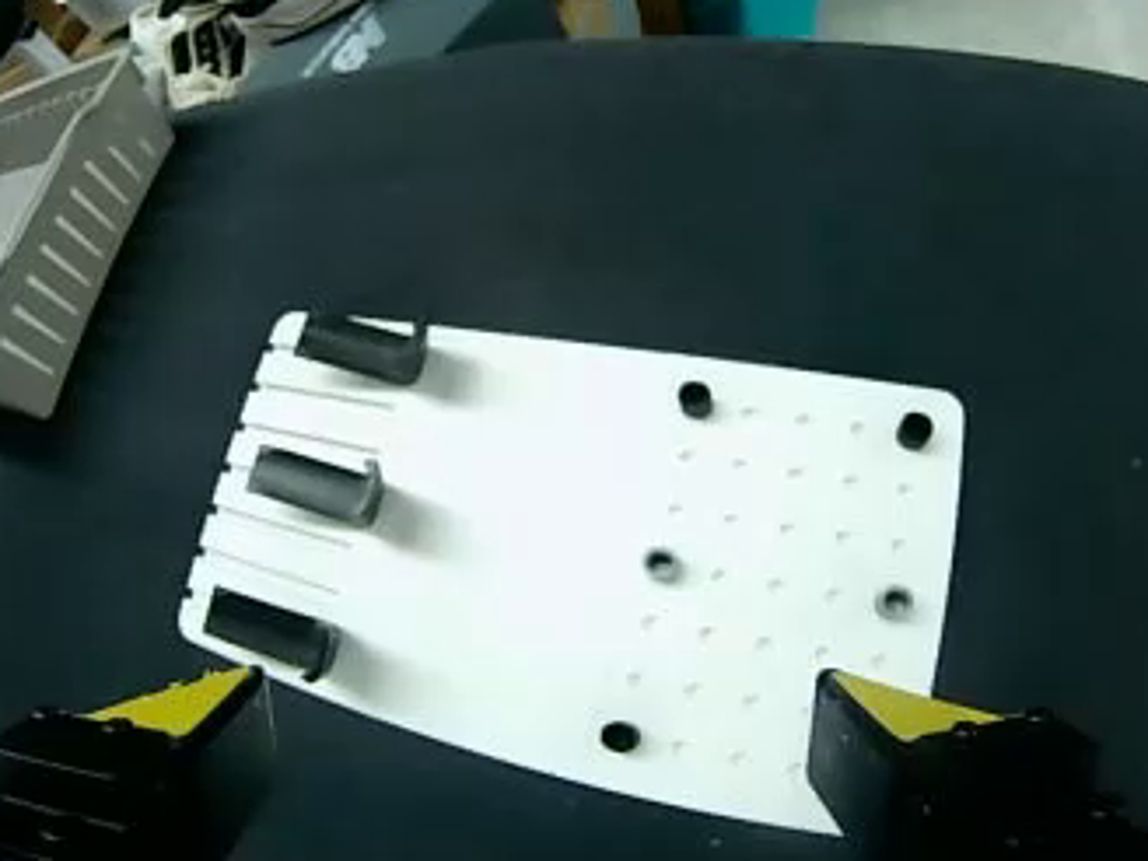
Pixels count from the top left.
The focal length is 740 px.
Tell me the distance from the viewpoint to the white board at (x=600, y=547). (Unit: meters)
around 0.257 meters
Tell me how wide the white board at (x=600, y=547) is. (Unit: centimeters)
around 16.0 centimeters
